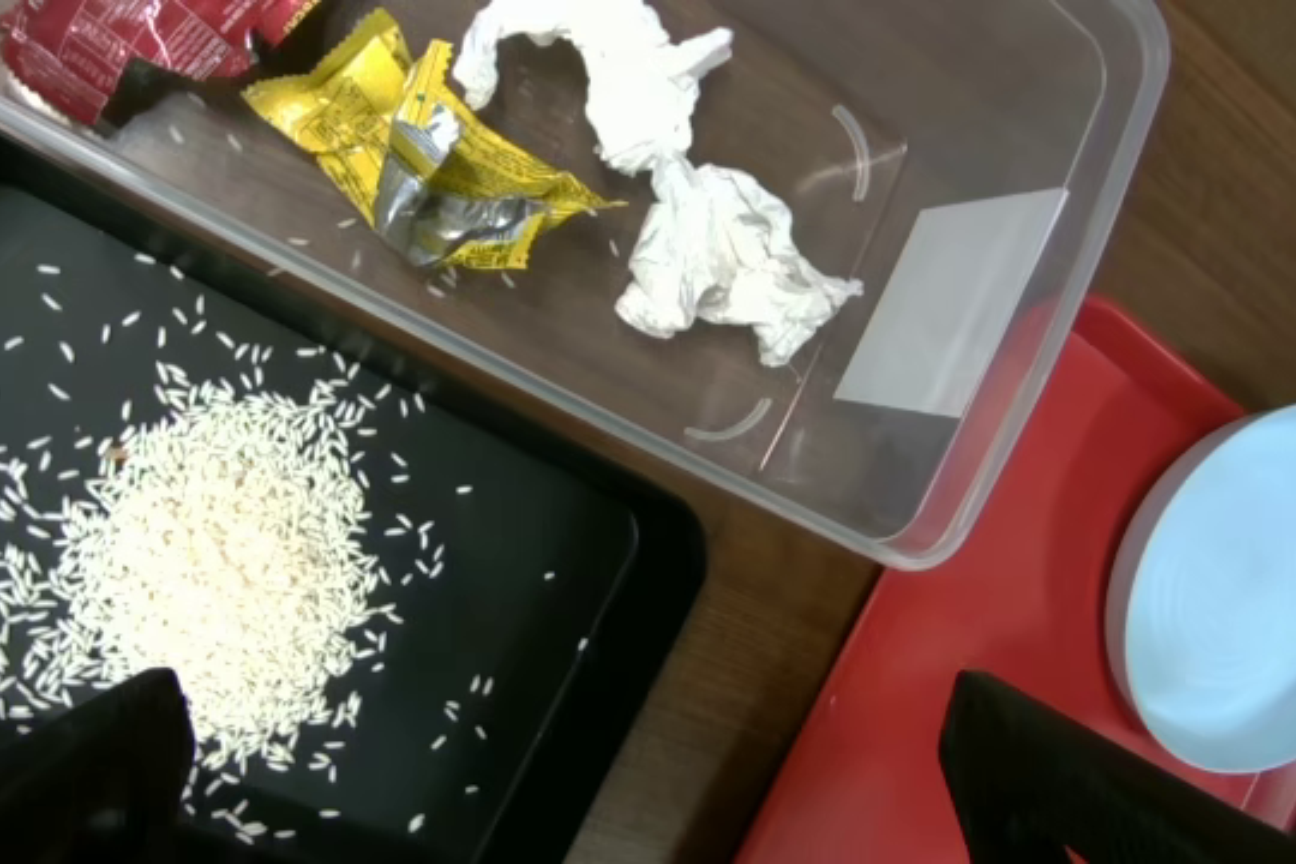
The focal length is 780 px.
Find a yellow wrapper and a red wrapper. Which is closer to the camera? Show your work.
Yellow wrapper: pixel (462, 200), depth ≈ 24.1 cm
Red wrapper: pixel (73, 39), depth ≈ 21.4 cm
Depths: 21.4 < 24.1
Closer: red wrapper
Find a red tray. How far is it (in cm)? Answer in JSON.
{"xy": [999, 613], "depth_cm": 35.3}
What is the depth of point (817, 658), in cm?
33.0
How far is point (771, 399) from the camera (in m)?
0.311
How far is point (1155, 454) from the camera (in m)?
0.372
